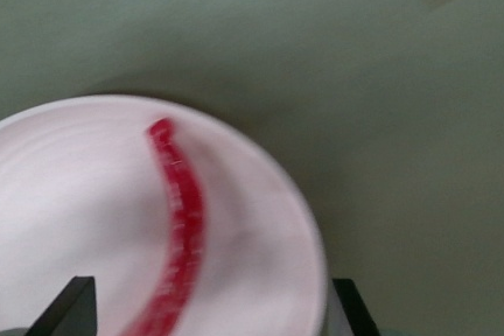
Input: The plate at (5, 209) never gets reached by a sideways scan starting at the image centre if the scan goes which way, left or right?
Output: right
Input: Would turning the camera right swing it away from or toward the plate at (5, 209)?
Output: away from
